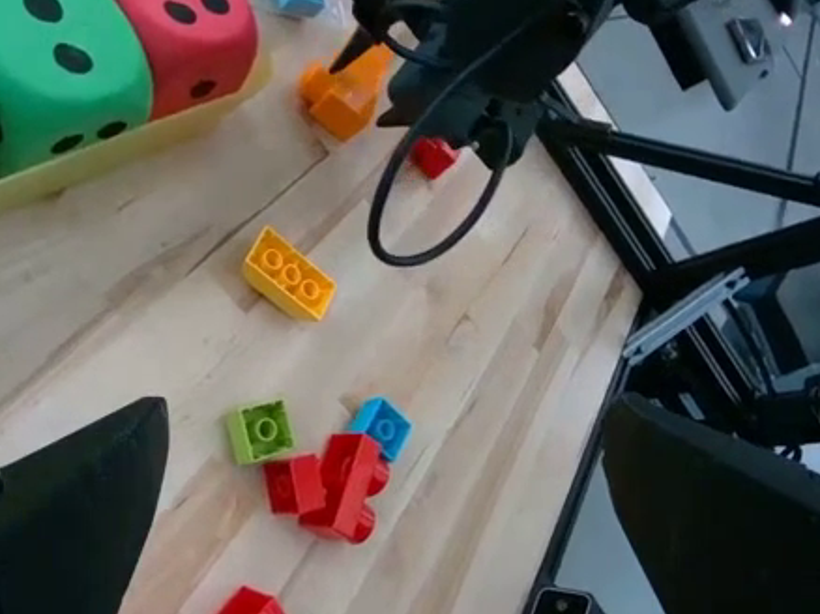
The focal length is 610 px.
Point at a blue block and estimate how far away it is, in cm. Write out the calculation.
Pixel: (382, 422)
Edge pixels: (361, 409), (404, 445)
Size in pixels = √((404 - 361)² + (445 - 409)²) = 56 px
Real size ≈ 4.0 cm
Distance from the camera = focal length × real size / size in pixels = 610 × 4.0 / 56 = 43.6 cm
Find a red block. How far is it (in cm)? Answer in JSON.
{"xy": [186, 8], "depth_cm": 31.8}
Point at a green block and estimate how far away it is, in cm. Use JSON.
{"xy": [42, 23], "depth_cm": 27.3}
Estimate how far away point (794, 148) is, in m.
3.798
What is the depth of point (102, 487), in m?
0.082
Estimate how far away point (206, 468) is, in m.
0.352
